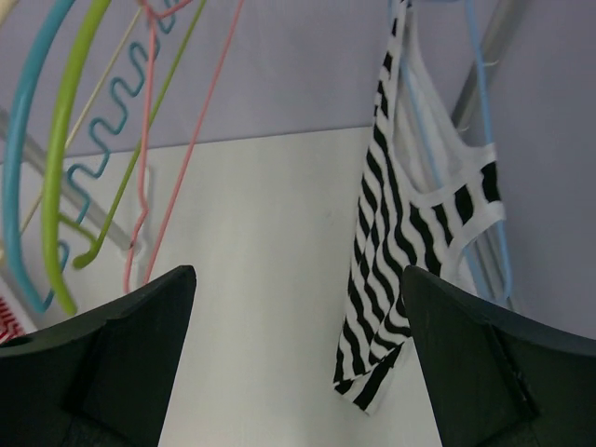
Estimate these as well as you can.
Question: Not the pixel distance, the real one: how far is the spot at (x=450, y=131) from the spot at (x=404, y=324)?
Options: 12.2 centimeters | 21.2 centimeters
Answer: 21.2 centimeters

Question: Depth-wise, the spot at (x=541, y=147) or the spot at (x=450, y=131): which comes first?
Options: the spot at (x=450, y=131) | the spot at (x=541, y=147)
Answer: the spot at (x=450, y=131)

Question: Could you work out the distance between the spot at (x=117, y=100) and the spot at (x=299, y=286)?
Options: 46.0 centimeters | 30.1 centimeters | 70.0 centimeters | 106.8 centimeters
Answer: 46.0 centimeters

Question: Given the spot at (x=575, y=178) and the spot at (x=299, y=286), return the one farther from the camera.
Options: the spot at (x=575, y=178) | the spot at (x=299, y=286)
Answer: the spot at (x=299, y=286)

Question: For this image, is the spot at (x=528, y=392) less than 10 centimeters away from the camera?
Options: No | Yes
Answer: Yes

